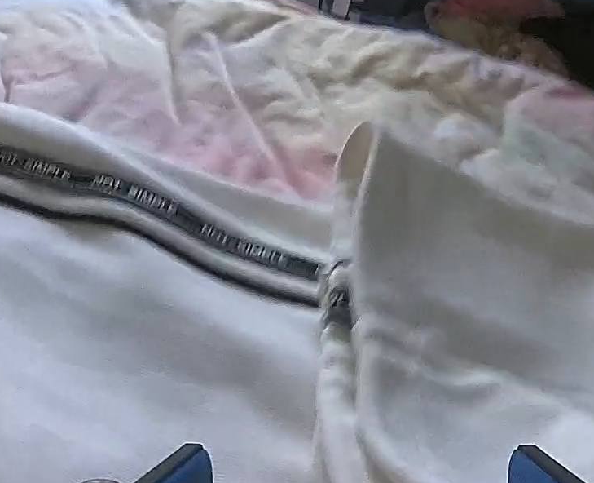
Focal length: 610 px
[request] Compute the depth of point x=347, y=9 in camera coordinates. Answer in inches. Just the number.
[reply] 45.0
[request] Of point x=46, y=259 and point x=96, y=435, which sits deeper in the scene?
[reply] point x=46, y=259
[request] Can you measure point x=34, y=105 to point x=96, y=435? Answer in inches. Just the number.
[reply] 10.0
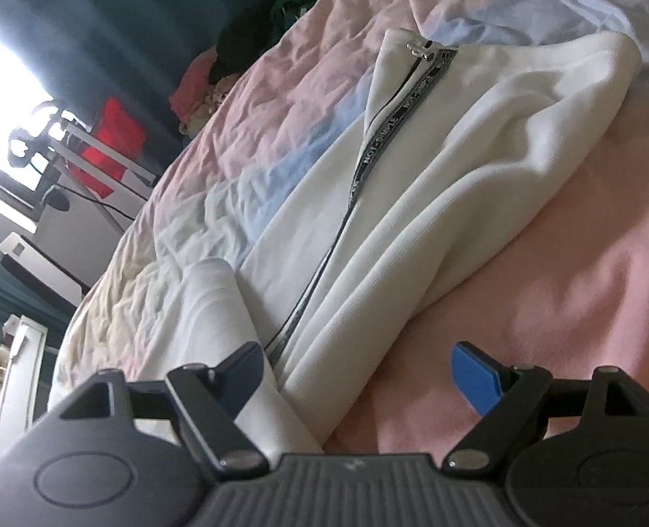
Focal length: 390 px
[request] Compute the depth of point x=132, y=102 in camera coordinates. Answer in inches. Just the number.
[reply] 53.7
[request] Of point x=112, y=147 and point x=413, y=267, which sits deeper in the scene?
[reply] point x=112, y=147
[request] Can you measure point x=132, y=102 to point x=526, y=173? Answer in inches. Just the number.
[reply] 64.2
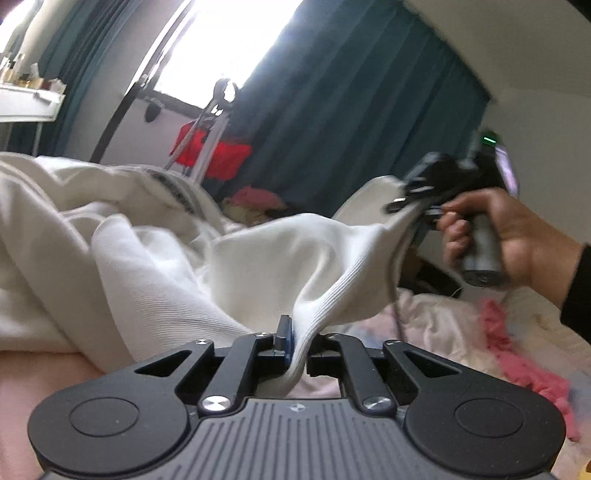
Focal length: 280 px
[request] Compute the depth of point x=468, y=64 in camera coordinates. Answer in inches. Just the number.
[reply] 67.7
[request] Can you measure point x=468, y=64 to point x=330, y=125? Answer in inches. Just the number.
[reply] 63.2
